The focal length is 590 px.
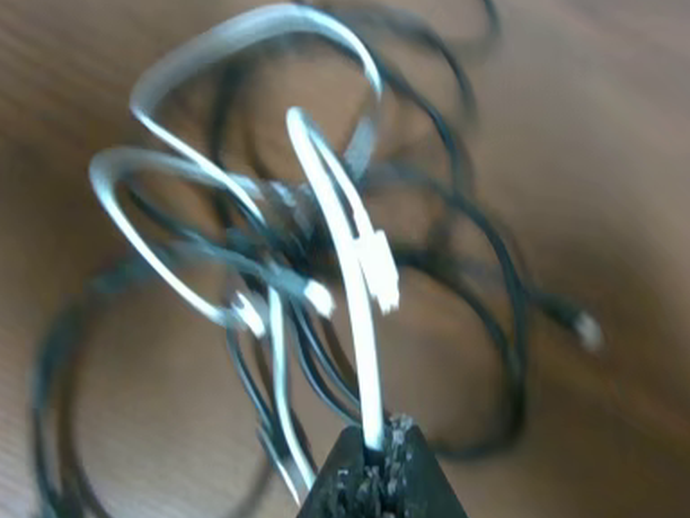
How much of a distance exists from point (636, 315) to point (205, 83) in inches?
10.31

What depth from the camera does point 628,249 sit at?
30.7 cm

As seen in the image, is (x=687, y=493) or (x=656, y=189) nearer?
(x=687, y=493)

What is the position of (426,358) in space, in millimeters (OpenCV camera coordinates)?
(39, 48, 277)

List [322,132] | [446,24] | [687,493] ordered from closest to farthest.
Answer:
[687,493] → [322,132] → [446,24]

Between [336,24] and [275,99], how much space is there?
6.6cm

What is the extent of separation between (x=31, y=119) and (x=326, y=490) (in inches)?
12.02

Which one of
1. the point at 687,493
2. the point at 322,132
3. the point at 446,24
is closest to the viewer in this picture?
the point at 687,493

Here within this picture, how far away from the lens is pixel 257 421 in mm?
260

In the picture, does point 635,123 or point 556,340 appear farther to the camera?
point 635,123

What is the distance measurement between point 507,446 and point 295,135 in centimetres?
18.9

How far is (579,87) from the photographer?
1.137 ft

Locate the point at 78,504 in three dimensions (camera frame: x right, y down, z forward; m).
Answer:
(-0.110, 0.102, 0.242)

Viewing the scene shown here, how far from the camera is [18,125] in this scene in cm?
30.8

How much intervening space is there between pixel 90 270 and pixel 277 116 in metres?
0.126

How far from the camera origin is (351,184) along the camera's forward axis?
308 mm

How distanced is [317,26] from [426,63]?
0.069m

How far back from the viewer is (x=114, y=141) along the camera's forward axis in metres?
0.309

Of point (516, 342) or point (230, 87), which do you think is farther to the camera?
point (230, 87)

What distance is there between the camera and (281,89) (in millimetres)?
329

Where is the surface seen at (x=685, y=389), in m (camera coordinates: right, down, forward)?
(0.169, 0.065, 0.280)

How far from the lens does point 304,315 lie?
279mm

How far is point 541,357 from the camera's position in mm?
281
